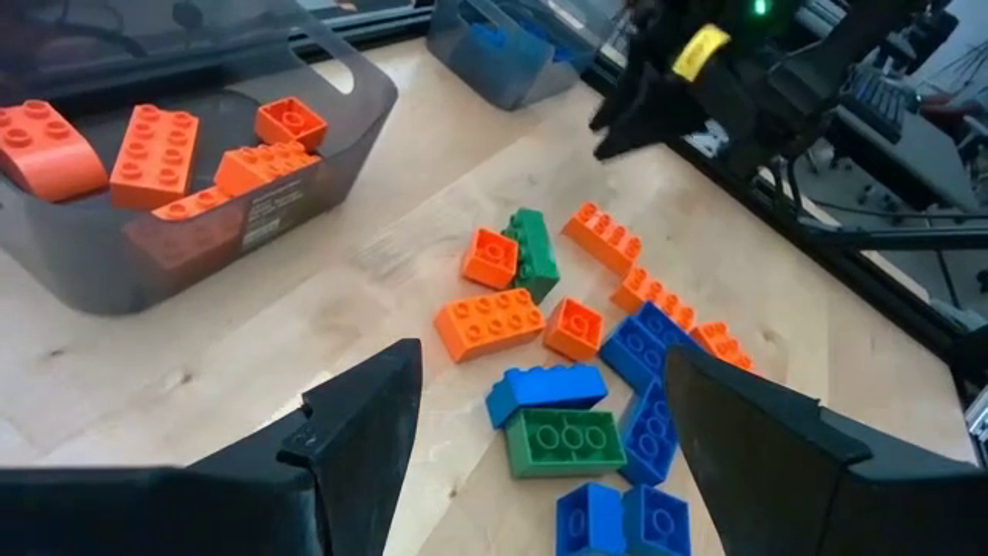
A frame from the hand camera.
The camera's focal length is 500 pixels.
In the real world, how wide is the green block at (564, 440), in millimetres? Roughly 36 millimetres.
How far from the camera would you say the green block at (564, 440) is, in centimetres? Approximately 28 centimetres.
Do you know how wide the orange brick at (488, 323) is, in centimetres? 3 centimetres wide.
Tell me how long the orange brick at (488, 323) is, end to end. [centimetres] Looks like 7 centimetres.
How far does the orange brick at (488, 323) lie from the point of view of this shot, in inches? The camera is 12 inches from the orange brick at (488, 323).
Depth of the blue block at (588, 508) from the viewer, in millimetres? It's about 250 millimetres away.
